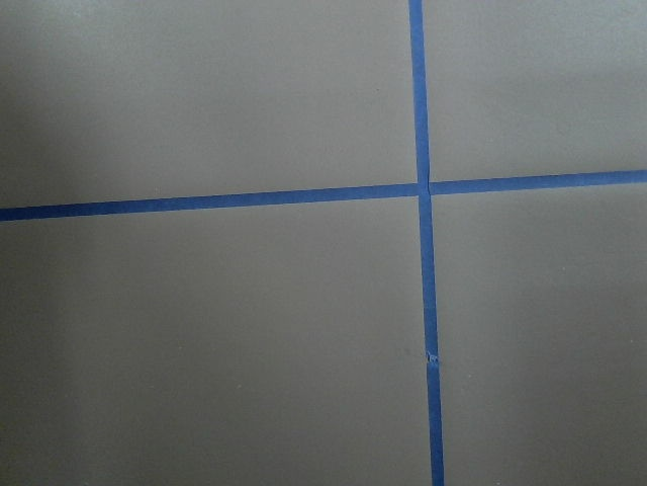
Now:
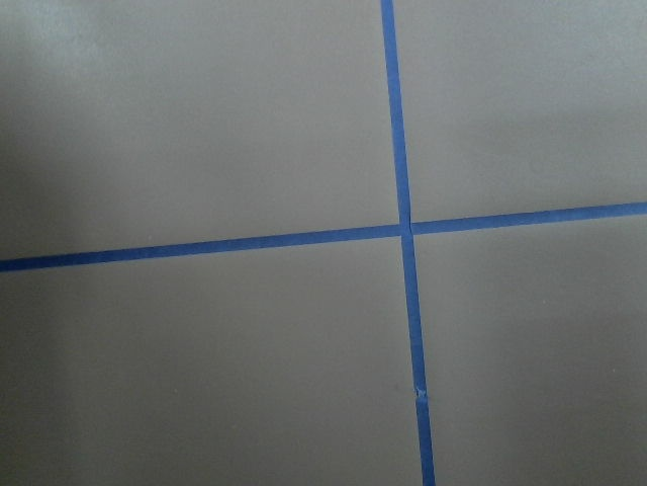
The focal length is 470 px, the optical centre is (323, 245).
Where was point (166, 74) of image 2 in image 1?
[176, 16]
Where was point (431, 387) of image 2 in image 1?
[443, 352]
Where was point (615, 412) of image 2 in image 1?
[629, 383]
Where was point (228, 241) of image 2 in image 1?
[238, 196]
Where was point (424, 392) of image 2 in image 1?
[435, 357]
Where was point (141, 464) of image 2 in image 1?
[142, 422]
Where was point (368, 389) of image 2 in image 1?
[378, 352]
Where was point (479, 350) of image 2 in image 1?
[494, 317]
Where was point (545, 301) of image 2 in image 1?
[564, 268]
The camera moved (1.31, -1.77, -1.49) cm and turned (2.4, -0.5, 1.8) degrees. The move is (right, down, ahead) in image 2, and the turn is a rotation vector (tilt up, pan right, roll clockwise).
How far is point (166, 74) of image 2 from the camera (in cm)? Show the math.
In image 1: (176, 16)
Lens distortion: small
With the camera's turn undone = (176, 16) rotated by (-2.4, 0.5, -1.8) degrees = (177, 45)
Parallax in y = 45 − 74 = -29 px
Pixels from centre = 45 − 245 = -200 px
Depth = (focal length × move down − pixels from centre × move ahead) ÷ parallax = (470 × (-1.77) − (-200) × (-1.49)) ÷ (-29) = (-831.9 − 298) ÷ (-29) = -1129.9 ÷ (-29) = 39.0 cm
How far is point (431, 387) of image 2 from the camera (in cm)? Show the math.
In image 1: (443, 352)
Lens distortion: small
With the camera's turn undone = (443, 352) rotated by (-2.4, 0.5, -1.8) degrees = (452, 369)
Parallax in x = 452 − 431 = 21 px
Pixels from centre = 452 − 323 = 129 px
Depth = (focal length × move right − pixels from centre × move ahead) ÷ parallax = (470 × 1.31 − 129 × (-1.49)) ÷ 21 = (615.7 − (-192.21)) ÷ 21 = 807.91 ÷ 21 = 38.5 cm
